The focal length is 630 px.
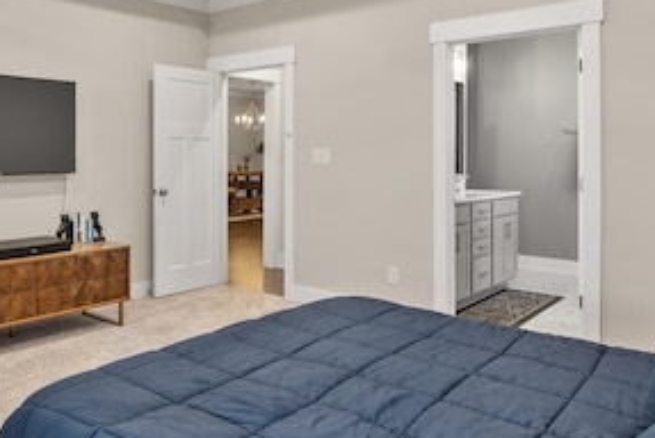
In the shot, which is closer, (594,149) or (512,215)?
(594,149)

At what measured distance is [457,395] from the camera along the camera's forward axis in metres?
2.03

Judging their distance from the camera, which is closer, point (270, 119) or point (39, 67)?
point (39, 67)

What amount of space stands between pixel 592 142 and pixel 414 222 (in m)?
1.25

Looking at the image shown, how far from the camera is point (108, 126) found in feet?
15.9

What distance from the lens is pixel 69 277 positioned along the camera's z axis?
4.05m

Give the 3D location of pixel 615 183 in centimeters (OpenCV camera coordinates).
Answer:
(160, -24, 400)

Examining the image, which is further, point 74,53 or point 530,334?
point 74,53

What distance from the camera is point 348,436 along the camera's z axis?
5.60ft

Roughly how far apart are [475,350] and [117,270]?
9.12 ft

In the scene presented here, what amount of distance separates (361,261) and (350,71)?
57.6 inches

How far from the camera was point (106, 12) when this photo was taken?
4.72 meters

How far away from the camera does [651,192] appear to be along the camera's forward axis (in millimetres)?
3924

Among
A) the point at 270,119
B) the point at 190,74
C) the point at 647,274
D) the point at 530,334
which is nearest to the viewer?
the point at 530,334

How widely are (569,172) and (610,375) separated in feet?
15.7

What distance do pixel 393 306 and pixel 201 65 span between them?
3.54 m

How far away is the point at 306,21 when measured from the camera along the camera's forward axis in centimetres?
508

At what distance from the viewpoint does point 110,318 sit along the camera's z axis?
15.1 feet

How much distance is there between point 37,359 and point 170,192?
6.44 ft

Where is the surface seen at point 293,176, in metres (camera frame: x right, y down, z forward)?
(-0.32, -0.37, 5.27)

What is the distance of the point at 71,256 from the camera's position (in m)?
4.05

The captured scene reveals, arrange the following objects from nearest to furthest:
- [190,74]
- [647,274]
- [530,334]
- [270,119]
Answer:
[530,334], [647,274], [190,74], [270,119]

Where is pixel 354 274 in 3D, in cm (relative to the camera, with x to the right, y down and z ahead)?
(16, 41, 503)
